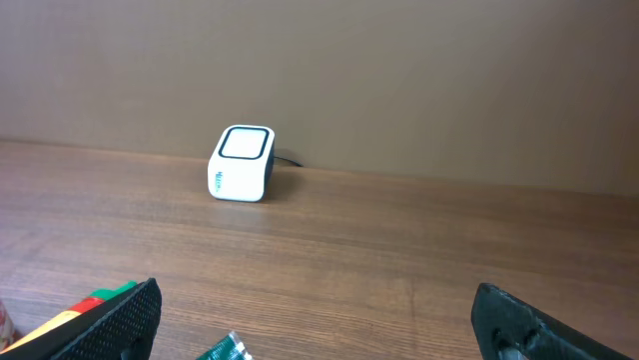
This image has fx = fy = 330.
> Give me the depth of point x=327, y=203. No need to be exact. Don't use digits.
fifty-two centimetres
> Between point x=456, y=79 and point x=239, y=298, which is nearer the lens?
point x=239, y=298
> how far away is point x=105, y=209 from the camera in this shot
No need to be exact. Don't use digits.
forty-seven centimetres
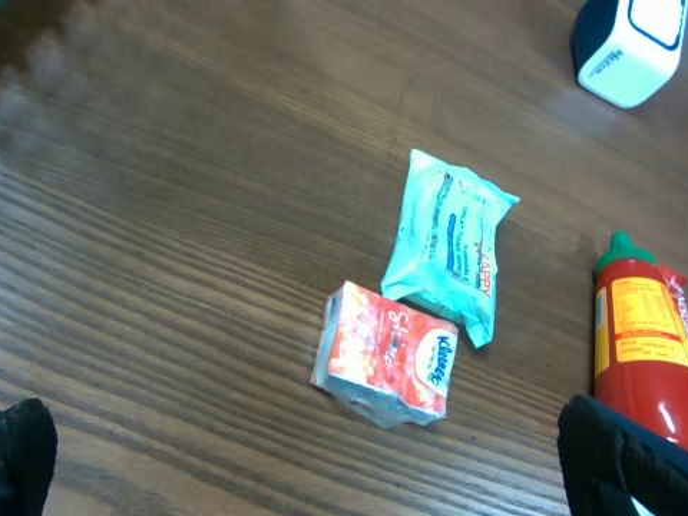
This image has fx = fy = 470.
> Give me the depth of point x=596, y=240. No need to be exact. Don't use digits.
forty-one centimetres
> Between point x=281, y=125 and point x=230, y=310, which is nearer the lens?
point x=230, y=310
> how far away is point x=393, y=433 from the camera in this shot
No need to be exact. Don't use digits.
twenty-six centimetres
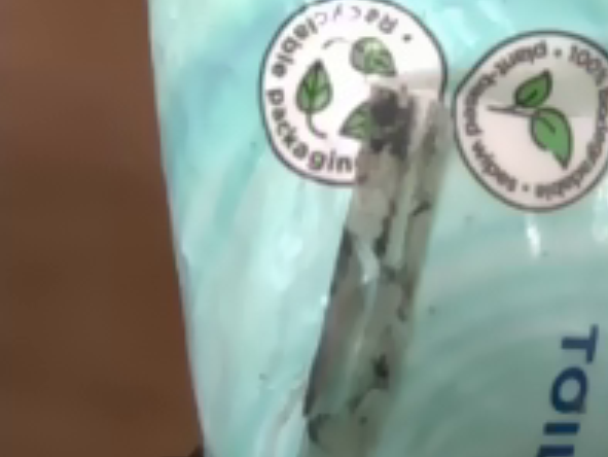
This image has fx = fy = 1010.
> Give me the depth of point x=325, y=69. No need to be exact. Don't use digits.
eight centimetres
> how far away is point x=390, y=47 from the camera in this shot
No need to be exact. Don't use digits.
seven centimetres
